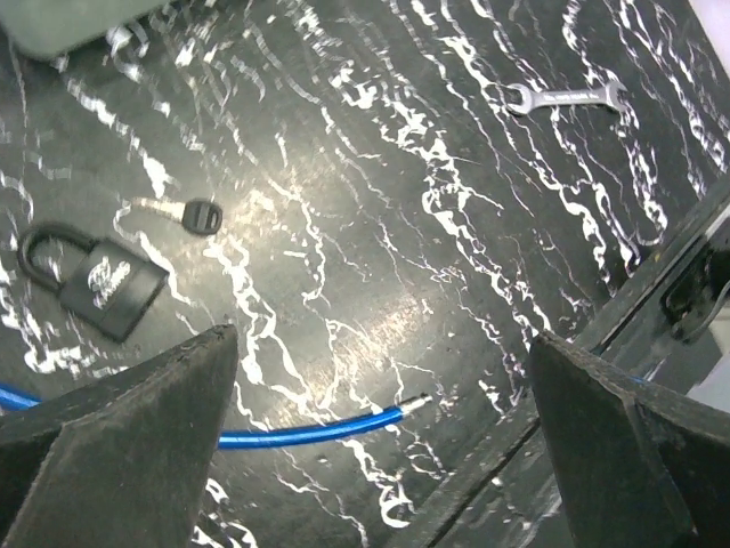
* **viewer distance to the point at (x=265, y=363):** 0.386 m.
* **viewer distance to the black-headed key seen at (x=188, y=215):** 0.375 m.
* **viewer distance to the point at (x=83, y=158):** 0.358 m.
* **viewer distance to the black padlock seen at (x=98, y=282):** 0.329 m.
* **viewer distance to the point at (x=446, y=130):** 0.477 m.
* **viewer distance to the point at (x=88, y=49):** 0.370 m.
